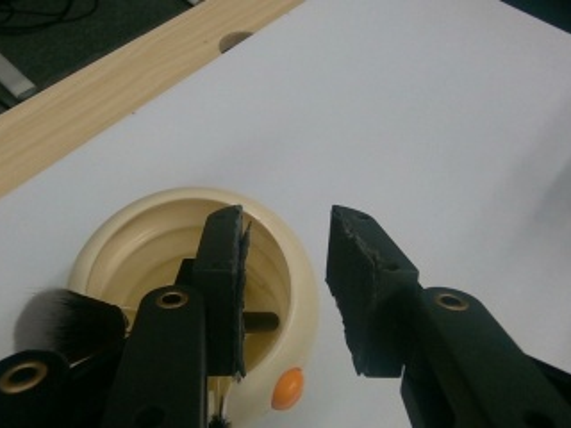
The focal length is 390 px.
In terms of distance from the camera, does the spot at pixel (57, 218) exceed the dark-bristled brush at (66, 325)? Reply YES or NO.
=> YES
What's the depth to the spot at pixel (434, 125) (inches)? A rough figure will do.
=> 13 inches
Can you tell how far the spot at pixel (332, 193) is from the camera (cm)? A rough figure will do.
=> 29 centimetres
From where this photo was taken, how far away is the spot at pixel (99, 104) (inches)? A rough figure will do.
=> 13 inches
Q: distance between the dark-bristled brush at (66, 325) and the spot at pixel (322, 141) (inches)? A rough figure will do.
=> 10 inches
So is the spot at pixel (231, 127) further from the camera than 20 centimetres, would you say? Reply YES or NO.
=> YES
